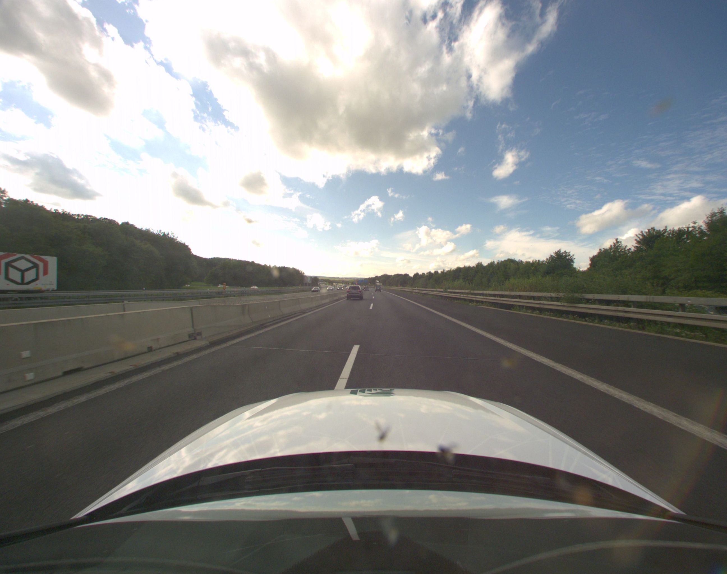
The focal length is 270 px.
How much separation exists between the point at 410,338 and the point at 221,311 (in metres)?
6.30

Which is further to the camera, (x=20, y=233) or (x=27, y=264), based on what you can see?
(x=20, y=233)

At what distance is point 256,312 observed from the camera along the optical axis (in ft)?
38.9

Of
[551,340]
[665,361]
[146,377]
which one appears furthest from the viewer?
[551,340]

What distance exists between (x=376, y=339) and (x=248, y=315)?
6147 mm

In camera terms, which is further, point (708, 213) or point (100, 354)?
point (708, 213)

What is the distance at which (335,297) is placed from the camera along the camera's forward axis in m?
33.4

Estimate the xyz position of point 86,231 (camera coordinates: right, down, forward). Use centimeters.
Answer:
(-5010, -944, 4832)

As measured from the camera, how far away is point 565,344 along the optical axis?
6.67 metres

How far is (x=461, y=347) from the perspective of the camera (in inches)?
261

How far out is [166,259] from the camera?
71105mm

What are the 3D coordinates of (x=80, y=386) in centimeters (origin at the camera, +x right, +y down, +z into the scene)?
(-452, 157, 426)

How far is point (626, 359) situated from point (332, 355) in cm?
593

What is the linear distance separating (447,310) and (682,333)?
31.9 feet

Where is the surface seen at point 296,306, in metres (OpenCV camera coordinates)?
(-4.64, 1.36, 17.49)

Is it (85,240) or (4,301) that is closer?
(4,301)

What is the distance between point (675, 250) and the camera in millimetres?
32469

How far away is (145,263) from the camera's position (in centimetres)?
5894

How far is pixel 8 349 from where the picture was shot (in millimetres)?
3884

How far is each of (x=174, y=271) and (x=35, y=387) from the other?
7958 cm

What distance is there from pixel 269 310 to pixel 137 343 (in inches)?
290

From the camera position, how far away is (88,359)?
191 inches

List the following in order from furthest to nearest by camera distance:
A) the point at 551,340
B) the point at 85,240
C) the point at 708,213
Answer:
the point at 85,240
the point at 708,213
the point at 551,340
